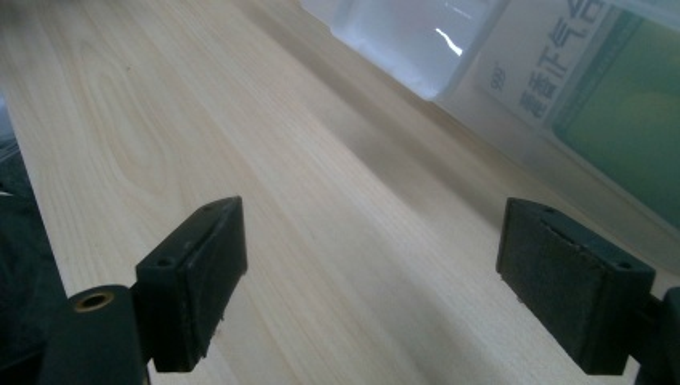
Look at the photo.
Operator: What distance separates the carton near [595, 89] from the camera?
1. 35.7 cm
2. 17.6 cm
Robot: 2. 17.6 cm
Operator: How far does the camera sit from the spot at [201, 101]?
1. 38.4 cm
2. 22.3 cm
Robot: 2. 22.3 cm
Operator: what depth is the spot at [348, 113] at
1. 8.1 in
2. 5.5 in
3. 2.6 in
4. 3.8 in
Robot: 1. 8.1 in
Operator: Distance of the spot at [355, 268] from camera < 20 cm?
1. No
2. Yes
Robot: 2. Yes
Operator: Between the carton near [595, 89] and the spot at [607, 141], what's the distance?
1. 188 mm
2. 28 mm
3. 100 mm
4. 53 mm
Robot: 2. 28 mm
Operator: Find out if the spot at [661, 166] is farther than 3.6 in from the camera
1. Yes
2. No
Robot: 1. Yes
